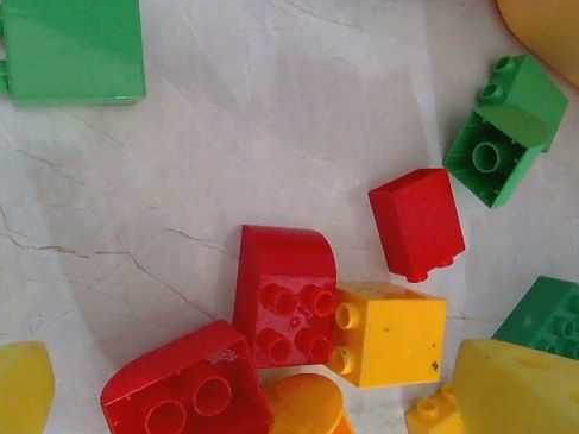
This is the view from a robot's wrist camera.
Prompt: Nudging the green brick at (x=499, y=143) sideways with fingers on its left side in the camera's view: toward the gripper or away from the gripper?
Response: away from the gripper

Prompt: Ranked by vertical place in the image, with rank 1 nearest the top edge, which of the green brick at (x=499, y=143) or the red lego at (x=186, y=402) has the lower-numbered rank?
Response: the green brick

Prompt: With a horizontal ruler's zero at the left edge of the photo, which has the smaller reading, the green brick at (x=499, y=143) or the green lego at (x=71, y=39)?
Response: the green lego

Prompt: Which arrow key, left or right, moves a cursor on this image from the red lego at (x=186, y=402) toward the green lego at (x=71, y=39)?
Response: left

